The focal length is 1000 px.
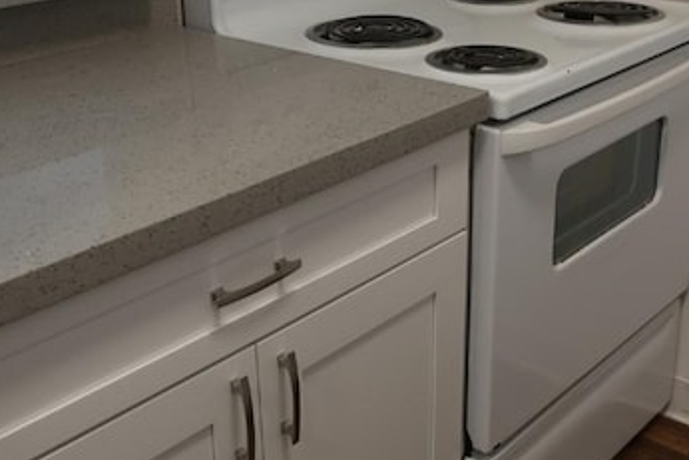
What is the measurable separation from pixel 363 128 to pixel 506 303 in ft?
1.35

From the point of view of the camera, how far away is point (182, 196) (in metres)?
1.01

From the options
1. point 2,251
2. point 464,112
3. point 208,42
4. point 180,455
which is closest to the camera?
point 2,251

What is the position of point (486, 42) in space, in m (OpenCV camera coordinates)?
(0.23, -0.30, 1.59)

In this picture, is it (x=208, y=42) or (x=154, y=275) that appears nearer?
(x=154, y=275)

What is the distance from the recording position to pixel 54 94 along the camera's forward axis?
136 cm

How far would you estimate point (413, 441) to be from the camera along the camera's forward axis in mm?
1446

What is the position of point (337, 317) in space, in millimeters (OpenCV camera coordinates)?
(-8, 108, 1231)

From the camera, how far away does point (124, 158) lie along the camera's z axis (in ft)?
3.63

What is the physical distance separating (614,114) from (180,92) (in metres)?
0.64

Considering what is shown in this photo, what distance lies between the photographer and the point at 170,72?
1.44m

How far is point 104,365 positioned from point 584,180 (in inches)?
36.2

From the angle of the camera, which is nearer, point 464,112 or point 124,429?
point 124,429

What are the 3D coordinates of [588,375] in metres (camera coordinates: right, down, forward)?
(0.43, 0.26, 1.77)

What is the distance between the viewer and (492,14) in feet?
5.92

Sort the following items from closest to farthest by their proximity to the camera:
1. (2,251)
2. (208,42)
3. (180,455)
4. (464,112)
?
(2,251) → (180,455) → (464,112) → (208,42)

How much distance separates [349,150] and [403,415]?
1.48ft

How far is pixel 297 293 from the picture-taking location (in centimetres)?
117

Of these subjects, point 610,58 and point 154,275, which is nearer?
point 154,275

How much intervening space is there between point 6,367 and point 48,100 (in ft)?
1.73

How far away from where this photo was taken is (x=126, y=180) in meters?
1.05

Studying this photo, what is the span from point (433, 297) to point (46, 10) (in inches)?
28.6

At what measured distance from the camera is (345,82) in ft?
4.50
